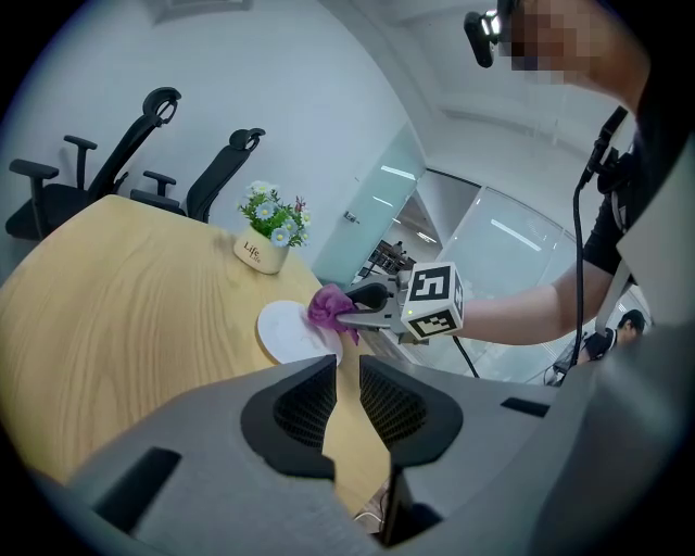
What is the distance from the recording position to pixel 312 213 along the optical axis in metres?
1.608

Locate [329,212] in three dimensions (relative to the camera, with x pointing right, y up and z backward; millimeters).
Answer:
(-196, 688, -1718)

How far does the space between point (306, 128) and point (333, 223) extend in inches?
39.25

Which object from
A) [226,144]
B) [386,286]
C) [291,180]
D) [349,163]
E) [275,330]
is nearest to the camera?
[275,330]

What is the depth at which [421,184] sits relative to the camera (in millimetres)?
2278

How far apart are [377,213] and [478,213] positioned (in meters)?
1.308

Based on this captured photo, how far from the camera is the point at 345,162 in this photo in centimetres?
147.5

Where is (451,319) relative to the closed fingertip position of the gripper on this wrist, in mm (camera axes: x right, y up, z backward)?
(116, 0, -65)

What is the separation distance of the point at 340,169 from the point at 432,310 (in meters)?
1.734

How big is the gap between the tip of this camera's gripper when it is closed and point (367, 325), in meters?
0.137

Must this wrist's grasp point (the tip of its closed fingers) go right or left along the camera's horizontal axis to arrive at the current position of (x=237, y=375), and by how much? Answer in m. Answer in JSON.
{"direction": "left", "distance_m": 0.132}

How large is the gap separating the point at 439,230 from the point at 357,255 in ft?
5.085

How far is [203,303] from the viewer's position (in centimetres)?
19.0

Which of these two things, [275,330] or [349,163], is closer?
[275,330]

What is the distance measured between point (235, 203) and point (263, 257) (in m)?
1.221

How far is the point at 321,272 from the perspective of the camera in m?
2.169

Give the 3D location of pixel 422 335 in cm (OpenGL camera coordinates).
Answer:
(10.3, -8.2, -20.5)

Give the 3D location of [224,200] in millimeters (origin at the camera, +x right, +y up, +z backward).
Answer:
(-987, 601, -1065)

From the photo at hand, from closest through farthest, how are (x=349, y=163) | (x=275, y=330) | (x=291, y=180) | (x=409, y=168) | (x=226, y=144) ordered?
(x=275, y=330) → (x=226, y=144) → (x=291, y=180) → (x=349, y=163) → (x=409, y=168)

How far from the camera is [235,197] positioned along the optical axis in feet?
3.624

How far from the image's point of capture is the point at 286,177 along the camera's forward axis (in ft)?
4.128

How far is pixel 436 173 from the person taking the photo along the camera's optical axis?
81.99 inches

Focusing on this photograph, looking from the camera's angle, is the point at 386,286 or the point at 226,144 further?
the point at 226,144

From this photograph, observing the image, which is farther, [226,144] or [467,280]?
[467,280]

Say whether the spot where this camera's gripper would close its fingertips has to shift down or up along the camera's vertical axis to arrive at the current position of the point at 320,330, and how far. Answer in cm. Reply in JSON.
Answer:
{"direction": "down", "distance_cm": 5.2}

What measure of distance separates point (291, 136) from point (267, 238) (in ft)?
4.353

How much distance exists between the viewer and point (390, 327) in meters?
0.222
